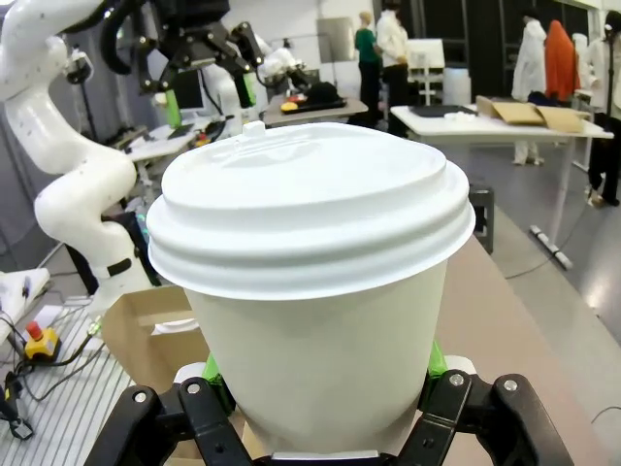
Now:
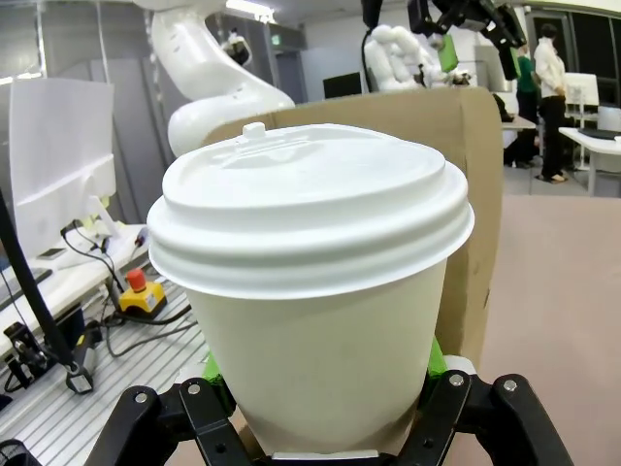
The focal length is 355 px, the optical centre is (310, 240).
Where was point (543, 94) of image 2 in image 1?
[385, 64]
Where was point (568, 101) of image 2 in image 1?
[411, 67]
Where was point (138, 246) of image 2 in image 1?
[26, 297]
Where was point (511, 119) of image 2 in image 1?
[344, 104]
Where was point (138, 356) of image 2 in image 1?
[55, 396]
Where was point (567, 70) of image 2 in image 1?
[411, 37]
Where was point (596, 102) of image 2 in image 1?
[441, 64]
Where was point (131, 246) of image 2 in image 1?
[20, 298]
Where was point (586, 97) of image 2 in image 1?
[431, 61]
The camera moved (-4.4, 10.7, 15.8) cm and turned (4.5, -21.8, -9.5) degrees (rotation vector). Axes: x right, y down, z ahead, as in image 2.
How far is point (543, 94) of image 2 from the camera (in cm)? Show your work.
In image 1: (385, 64)
Lens distortion: too large to triangulate
Depth by eye: about 302.4 cm
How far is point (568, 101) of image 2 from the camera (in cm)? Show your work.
In image 1: (411, 67)
Lens distortion: too large to triangulate
Depth by eye: about 330.6 cm
